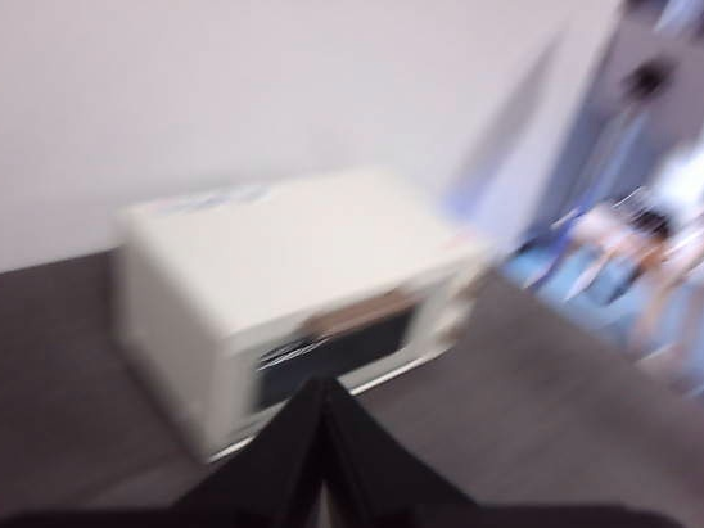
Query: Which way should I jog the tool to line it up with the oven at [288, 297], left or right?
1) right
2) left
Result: 2)
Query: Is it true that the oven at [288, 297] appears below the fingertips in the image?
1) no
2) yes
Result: 1)
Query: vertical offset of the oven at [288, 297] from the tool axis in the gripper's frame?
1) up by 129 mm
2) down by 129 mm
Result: 2)
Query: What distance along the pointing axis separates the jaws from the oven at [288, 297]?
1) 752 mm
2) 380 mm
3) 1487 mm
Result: 2)
